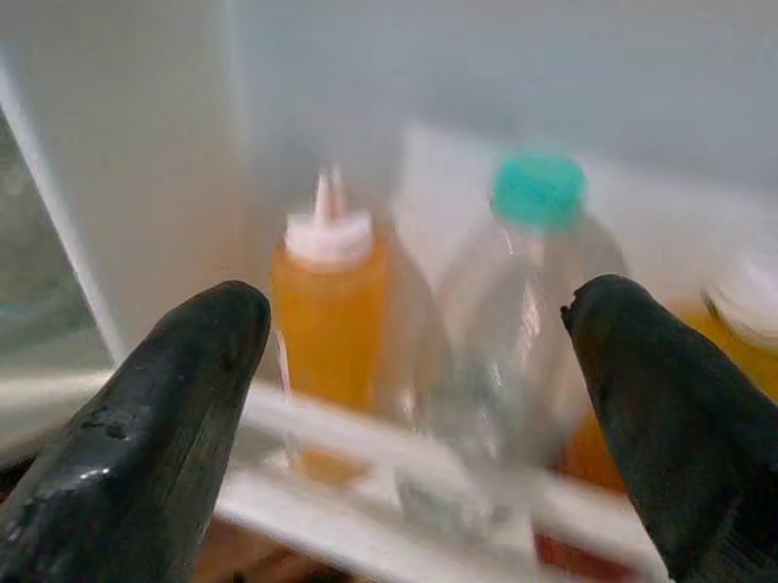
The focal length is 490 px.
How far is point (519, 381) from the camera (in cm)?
19.0
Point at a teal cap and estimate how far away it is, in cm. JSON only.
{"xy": [539, 191], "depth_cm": 14.8}
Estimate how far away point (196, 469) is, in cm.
6.7
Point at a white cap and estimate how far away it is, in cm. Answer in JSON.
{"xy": [331, 239], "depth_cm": 18.7}
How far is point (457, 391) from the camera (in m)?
0.207
